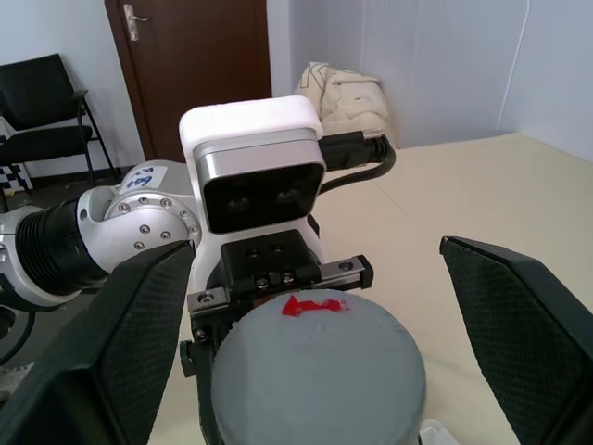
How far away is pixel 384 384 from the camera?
0.07 meters

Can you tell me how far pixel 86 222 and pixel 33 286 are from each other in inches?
2.16

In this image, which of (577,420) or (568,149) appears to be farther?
(568,149)

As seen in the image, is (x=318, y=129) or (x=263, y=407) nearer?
(x=263, y=407)

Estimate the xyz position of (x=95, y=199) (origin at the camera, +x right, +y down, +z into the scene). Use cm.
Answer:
(-11.9, -1.2, 22.4)

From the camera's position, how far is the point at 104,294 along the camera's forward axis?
0.07 m

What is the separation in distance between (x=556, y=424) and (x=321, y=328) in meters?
0.05

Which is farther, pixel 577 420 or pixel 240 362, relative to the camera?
pixel 240 362

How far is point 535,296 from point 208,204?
95mm

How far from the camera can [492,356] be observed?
0.08 metres

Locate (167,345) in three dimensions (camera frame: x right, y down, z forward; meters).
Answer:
(-0.027, 0.027, 0.079)

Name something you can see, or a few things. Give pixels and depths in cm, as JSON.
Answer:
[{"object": "lid", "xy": [321, 356], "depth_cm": 7.9}]

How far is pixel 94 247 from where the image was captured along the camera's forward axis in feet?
0.70

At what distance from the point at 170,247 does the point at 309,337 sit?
0.04 meters

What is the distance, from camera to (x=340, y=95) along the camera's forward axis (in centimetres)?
119.3

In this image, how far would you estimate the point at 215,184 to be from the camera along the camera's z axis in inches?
4.51

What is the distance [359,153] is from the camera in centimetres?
15.1

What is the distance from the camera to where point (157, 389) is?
0.241 feet
